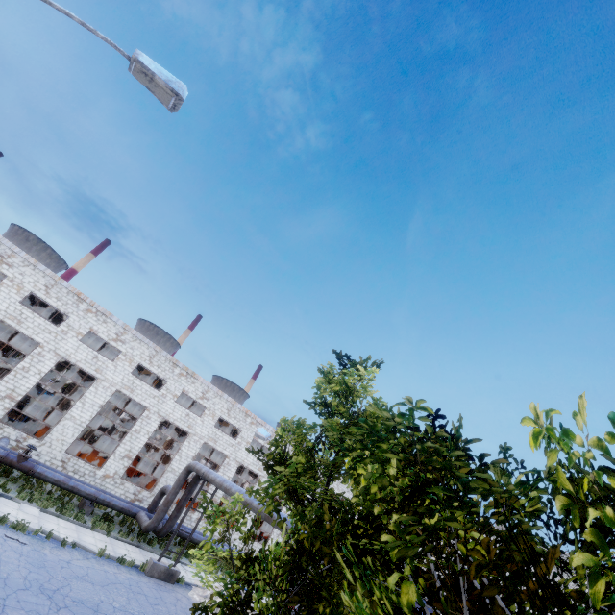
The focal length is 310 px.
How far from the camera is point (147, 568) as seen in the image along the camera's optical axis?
15953 mm

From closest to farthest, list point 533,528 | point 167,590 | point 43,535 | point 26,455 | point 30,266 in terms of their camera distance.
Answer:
point 533,528, point 43,535, point 167,590, point 26,455, point 30,266

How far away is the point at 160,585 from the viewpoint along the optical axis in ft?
51.0

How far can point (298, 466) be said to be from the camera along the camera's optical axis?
6.84 meters

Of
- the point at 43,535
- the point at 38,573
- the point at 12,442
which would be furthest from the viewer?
the point at 12,442

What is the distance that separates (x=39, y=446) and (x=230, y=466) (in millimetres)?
14979

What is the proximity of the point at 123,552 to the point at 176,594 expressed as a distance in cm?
389

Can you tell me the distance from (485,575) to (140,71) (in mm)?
8528

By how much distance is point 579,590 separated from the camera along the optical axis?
2721 mm

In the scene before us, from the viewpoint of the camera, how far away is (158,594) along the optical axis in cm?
1455

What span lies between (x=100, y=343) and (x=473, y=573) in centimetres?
4356

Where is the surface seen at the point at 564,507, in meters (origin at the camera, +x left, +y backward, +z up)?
(-1.48, -1.77, -1.15)

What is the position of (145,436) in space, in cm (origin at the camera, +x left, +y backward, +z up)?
(1341, -2547, -1070)

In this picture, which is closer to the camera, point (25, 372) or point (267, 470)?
point (267, 470)

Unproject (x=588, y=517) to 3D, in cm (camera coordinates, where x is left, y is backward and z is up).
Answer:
(-163, -178, -122)

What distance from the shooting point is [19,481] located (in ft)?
60.4

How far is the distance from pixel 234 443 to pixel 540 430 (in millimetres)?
32151

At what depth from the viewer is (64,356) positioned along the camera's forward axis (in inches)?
903

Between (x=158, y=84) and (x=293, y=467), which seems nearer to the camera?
(x=158, y=84)

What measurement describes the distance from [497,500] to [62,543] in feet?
61.9

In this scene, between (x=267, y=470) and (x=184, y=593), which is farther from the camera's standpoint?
(x=184, y=593)

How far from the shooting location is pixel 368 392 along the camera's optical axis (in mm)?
8578

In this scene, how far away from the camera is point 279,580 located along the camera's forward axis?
5500mm
